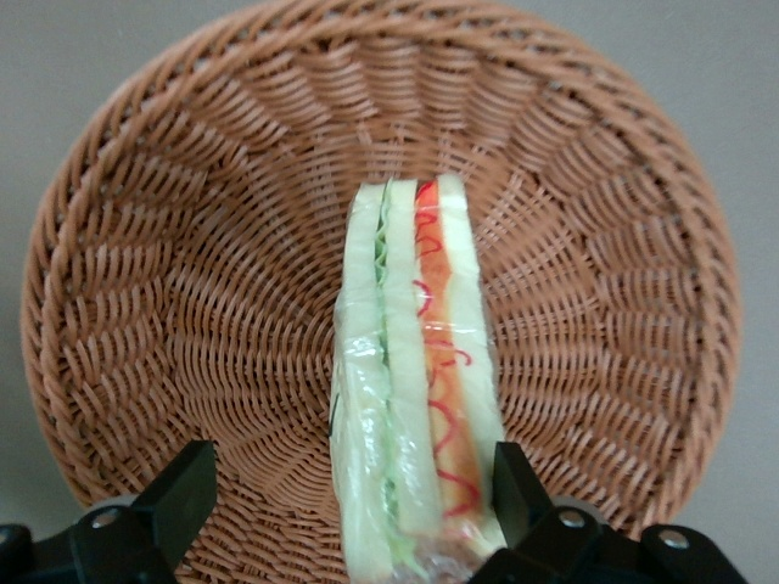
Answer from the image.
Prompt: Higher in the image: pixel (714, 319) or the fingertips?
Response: pixel (714, 319)

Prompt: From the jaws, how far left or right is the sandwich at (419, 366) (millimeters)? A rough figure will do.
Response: 20 millimeters to the right

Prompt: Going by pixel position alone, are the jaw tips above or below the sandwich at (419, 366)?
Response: below

